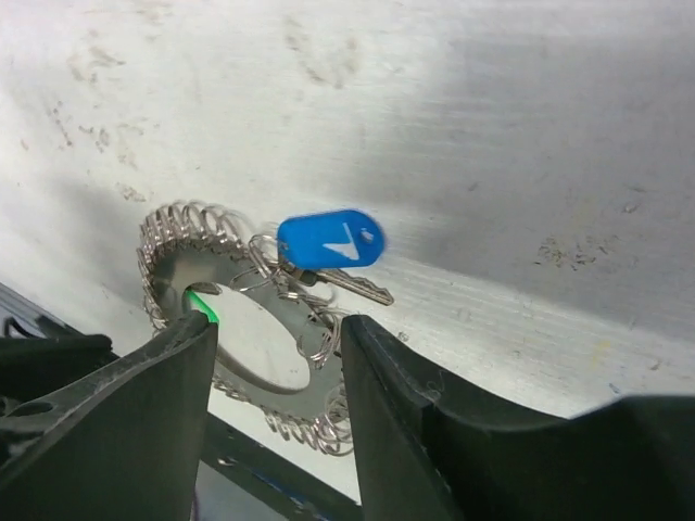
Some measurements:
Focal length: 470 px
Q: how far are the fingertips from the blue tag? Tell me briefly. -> The blue tag is located 4.3 centimeters from the end effector's fingertips.
